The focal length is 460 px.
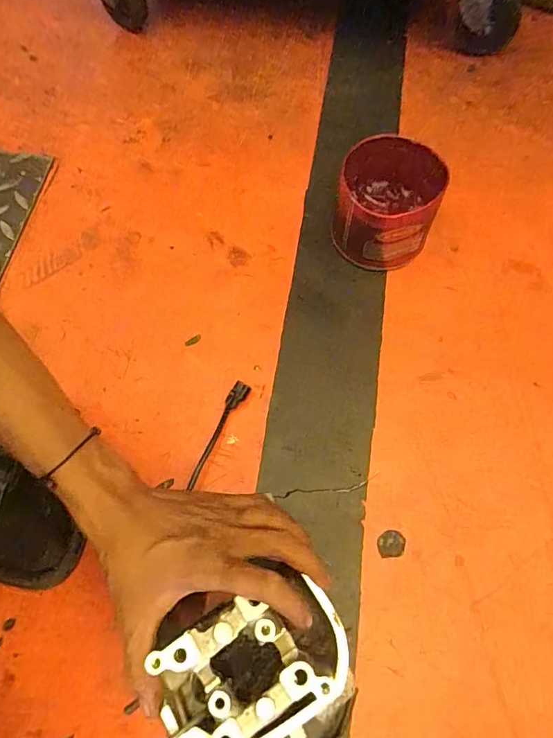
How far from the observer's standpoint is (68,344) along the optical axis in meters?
0.458

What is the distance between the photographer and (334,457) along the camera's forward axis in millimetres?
409

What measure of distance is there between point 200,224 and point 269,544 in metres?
0.353

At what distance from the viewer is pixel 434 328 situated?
45.4 centimetres

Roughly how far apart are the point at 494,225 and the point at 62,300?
0.469m

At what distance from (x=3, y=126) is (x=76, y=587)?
562 mm

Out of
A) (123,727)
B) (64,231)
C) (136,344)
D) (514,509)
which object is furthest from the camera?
(64,231)

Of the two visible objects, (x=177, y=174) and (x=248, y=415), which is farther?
(x=177, y=174)

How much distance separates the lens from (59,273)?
0.491 meters

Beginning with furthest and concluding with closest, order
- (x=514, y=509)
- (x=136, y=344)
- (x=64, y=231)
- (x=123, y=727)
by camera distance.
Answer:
1. (x=64, y=231)
2. (x=136, y=344)
3. (x=514, y=509)
4. (x=123, y=727)

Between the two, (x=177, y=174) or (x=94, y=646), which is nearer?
(x=94, y=646)

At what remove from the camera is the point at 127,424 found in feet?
1.381

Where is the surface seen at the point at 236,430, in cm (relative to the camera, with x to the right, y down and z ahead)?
(-3.6, 5.6, 41.6)

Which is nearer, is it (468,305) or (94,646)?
(94,646)

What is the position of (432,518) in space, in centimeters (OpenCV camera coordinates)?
(13.0, 12.5, 38.5)

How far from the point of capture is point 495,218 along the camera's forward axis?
1.671 ft

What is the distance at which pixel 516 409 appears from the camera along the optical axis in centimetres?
42.3

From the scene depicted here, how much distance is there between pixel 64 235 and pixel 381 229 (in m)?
0.340

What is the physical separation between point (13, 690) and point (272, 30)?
2.345ft

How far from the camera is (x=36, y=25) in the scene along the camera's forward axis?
672 millimetres

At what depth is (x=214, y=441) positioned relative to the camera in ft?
1.366

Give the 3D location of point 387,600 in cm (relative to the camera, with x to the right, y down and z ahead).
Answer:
(8.8, 18.2, 36.2)

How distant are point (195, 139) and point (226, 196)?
94 millimetres
